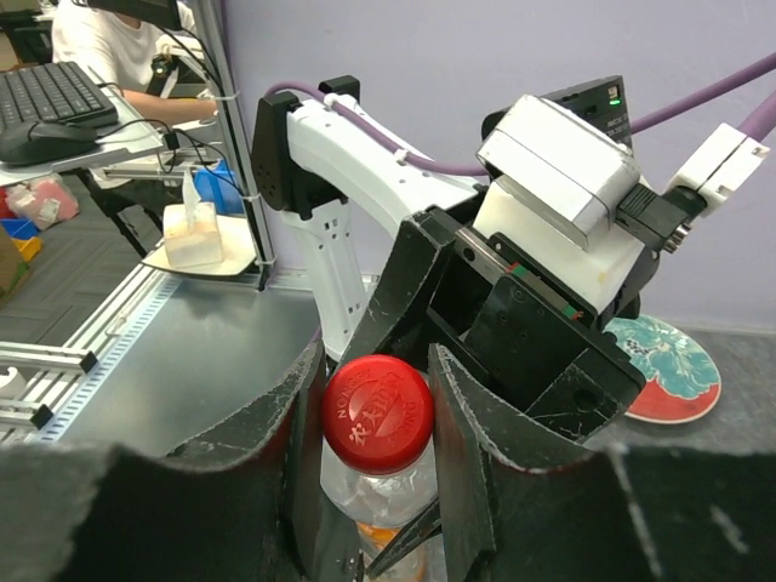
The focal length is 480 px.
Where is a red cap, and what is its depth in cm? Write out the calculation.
Location: (378, 405)
Opposite edges: (377, 355), (377, 474)
Apparent span = 474 - 355 = 119 px
Actual span ≈ 3.1 cm
Depth = focal length · actual span / apparent span = 480 · 3.1 / 119 = 12.5 cm
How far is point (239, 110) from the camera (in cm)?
74.2
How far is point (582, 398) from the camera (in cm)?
15.6
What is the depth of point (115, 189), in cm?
150.8
